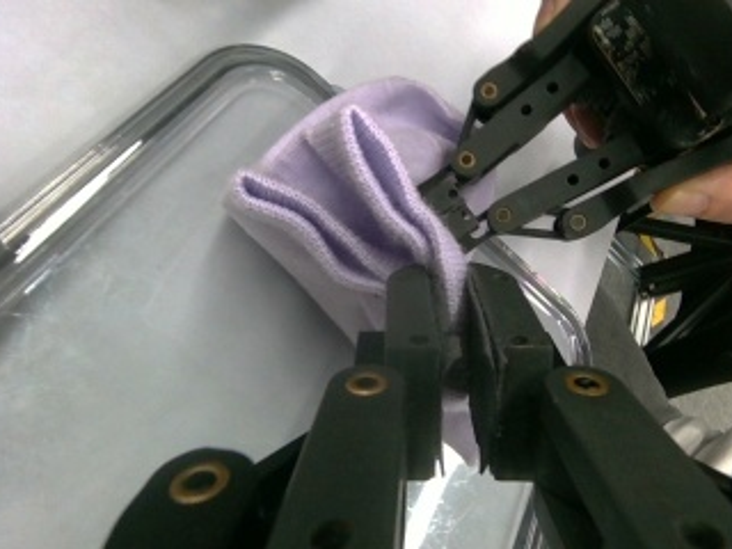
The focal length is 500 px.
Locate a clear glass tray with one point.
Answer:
(110, 344)

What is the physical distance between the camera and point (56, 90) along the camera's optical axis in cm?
14.9

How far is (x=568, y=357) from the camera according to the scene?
221 mm

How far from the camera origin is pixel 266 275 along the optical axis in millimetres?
164

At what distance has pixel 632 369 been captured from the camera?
0.41m

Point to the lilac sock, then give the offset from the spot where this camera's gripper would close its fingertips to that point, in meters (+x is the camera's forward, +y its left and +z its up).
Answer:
[357, 191], offset (-0.017, 0.019, 0.023)

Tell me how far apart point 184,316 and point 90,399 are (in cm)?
3.1

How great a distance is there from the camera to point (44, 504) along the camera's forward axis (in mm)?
122

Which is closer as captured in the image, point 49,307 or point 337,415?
point 337,415

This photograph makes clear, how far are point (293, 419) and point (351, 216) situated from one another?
0.08m

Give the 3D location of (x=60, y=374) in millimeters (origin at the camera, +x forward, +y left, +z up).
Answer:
(130, 77, -25)

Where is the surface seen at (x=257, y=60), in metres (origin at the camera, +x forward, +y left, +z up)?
(0.184, 0.040, 0.078)

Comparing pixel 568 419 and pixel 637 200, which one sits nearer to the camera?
pixel 568 419

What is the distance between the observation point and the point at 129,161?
15.3 centimetres

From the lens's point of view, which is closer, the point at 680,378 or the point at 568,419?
the point at 568,419

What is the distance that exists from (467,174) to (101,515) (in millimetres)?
135

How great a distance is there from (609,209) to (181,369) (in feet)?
0.44

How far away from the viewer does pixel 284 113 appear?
18.5cm

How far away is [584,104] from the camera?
157 millimetres
